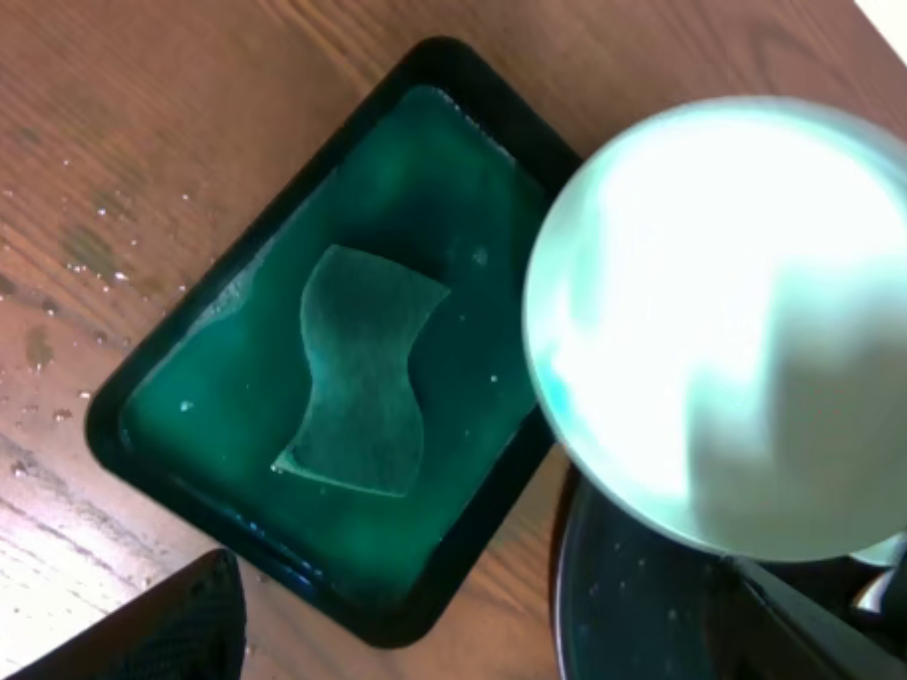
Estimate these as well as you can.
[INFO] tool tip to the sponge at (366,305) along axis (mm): 236
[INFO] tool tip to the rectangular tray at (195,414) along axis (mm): 199
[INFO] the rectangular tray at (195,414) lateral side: left
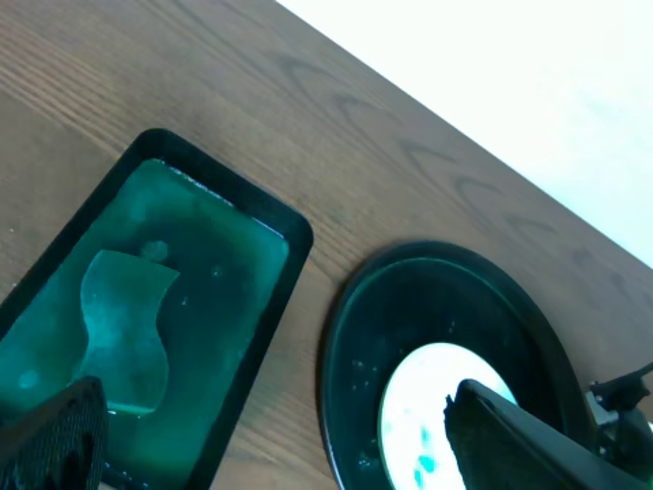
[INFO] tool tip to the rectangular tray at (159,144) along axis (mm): 343
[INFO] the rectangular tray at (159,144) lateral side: left
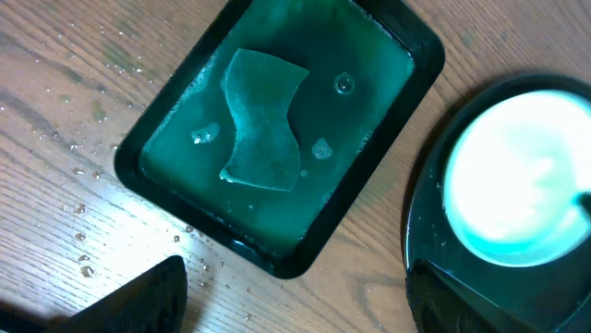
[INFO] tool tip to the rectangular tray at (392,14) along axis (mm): 257
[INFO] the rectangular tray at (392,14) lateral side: right
